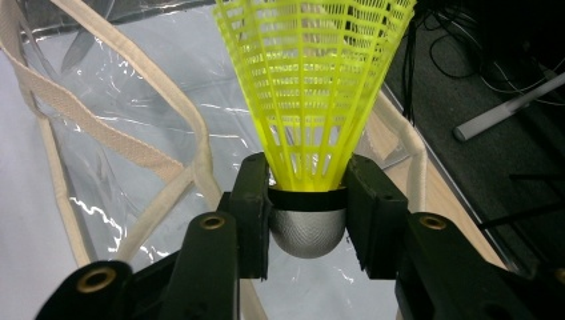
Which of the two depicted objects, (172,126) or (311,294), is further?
(172,126)

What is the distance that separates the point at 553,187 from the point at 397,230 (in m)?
1.495

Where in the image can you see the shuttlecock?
(313, 80)

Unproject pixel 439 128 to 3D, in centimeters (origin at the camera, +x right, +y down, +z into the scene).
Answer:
(68.0, -13.4, 124.9)

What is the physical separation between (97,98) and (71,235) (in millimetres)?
146

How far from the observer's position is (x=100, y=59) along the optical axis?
324 mm

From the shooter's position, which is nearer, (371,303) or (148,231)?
(148,231)

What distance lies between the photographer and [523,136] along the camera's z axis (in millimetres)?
1327

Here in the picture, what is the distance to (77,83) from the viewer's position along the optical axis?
31.3 centimetres

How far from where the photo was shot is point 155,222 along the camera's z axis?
15.2cm

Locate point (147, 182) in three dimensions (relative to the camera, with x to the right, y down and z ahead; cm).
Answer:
(-13.9, 2.3, 29.8)

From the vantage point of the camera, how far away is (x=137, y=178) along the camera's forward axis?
0.976 feet

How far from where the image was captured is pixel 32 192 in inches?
10.78

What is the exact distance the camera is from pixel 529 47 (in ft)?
4.857

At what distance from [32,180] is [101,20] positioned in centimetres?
21.8

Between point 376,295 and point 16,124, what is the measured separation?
41.1 cm

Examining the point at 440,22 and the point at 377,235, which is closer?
the point at 377,235

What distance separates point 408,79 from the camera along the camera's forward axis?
131.5cm
